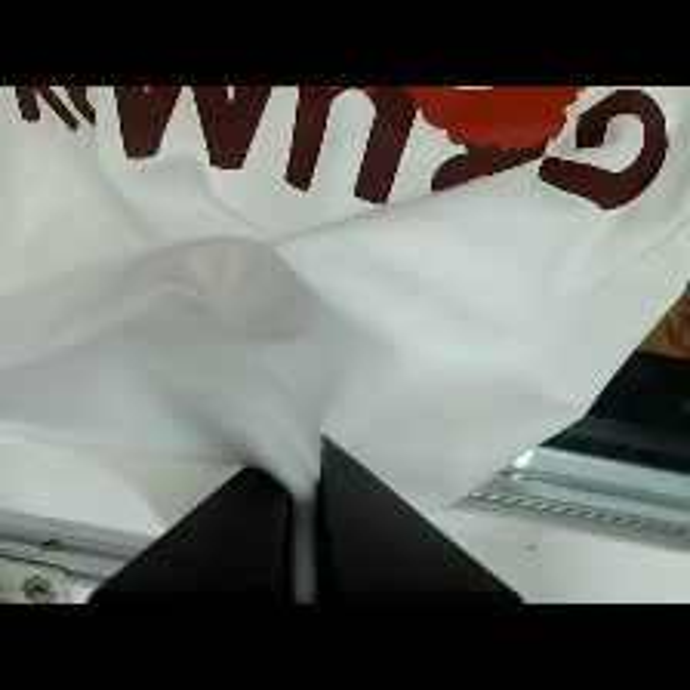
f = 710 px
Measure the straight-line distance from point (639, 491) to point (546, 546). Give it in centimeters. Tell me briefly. From point (639, 491) to point (546, 546) it is 6.1 centimeters.
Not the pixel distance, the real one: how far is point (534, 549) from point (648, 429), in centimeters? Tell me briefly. The estimated distance from point (648, 429) to point (534, 549) is 9.7 centimeters.
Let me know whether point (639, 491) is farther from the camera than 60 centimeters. no
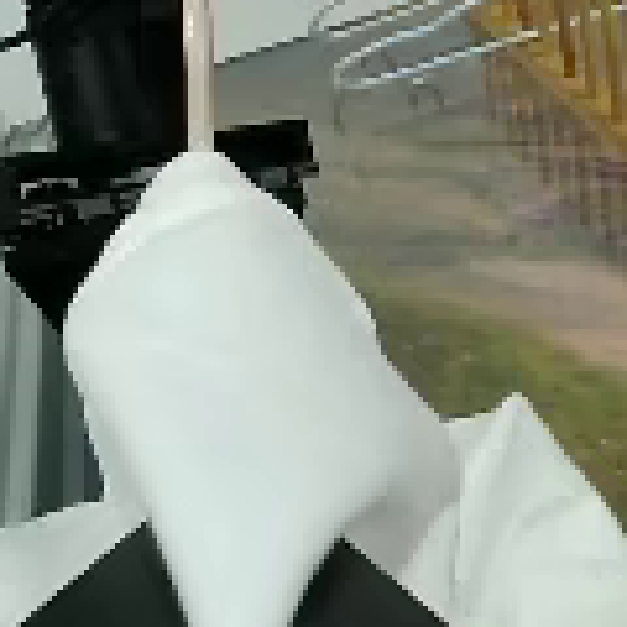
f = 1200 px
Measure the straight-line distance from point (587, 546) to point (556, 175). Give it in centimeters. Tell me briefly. From point (587, 546) to point (556, 175) it is 35.7 centimeters.
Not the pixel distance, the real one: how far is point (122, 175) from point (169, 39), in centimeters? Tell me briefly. The estimated distance from point (169, 39) to point (122, 175) is 6.0 centimeters.
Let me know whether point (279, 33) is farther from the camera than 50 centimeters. yes
